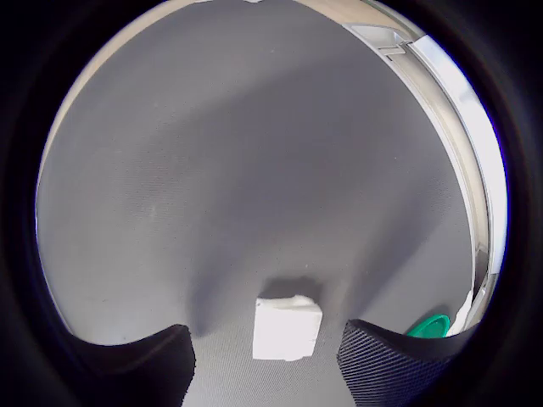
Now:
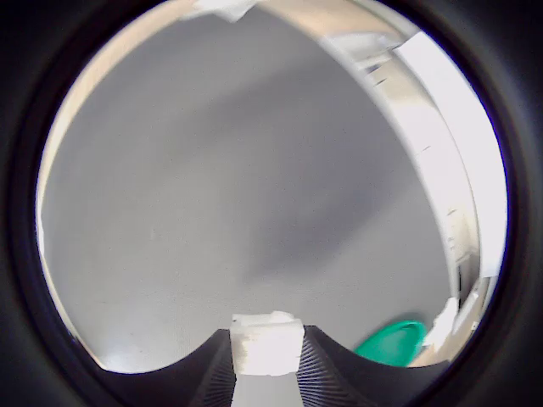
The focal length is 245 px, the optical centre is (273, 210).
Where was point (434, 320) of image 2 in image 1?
[456, 314]
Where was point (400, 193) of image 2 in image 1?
[434, 178]
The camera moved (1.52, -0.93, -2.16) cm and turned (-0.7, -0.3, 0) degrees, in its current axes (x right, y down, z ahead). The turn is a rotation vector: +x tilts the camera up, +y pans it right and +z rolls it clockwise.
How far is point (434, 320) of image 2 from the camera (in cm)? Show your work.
Match in image 1: (456, 314)
Lens distortion: too large to triangulate
Estimated depth ≈ 12.5 cm
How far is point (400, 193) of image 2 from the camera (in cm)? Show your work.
Match in image 1: (434, 178)
Lens distortion: too large to triangulate
Estimated depth ≈ 11.8 cm
